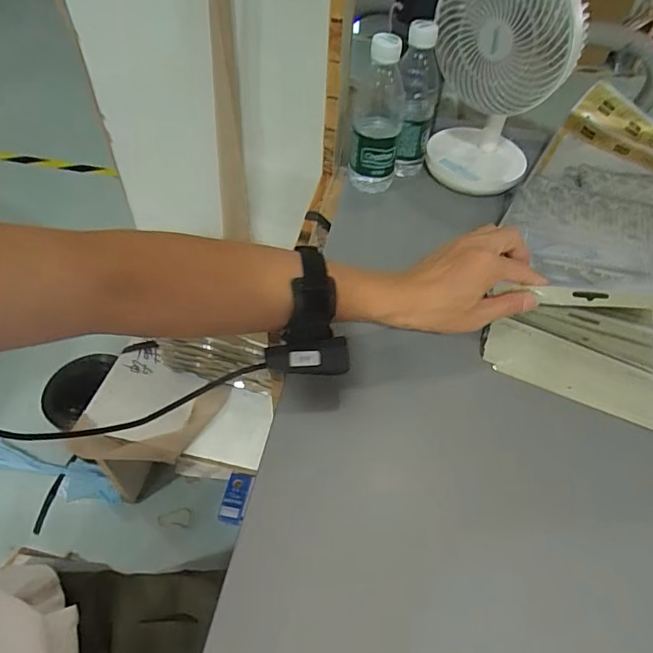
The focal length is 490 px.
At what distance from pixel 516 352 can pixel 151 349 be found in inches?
26.04

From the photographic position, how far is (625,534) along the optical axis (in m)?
0.403

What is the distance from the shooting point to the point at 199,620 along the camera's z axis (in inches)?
17.91

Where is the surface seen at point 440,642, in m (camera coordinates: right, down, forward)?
(0.090, 0.249, 0.379)

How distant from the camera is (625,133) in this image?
70.7cm

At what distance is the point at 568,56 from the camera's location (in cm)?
48.2

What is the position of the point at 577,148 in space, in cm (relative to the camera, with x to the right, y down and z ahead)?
(35.6, -25.2, 67.8)

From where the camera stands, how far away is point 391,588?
1.296 ft

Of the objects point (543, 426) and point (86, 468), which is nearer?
point (543, 426)

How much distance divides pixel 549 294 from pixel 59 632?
49.7 cm

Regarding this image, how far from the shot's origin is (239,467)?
2.566 ft

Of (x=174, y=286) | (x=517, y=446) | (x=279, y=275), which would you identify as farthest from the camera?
(x=517, y=446)

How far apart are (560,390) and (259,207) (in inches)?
20.12

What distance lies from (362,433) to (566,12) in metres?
0.456

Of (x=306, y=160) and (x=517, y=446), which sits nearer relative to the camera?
(x=517, y=446)

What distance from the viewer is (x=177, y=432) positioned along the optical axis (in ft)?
2.601

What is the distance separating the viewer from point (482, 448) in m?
0.425

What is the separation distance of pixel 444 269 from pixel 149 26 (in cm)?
58.7

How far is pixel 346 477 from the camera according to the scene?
0.407 meters

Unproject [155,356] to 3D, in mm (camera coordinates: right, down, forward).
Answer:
(-310, 55, 901)

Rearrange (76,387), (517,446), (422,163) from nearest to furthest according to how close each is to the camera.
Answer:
1. (517,446)
2. (422,163)
3. (76,387)

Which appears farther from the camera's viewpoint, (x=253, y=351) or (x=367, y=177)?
(x=253, y=351)

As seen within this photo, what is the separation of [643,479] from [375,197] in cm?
43.0
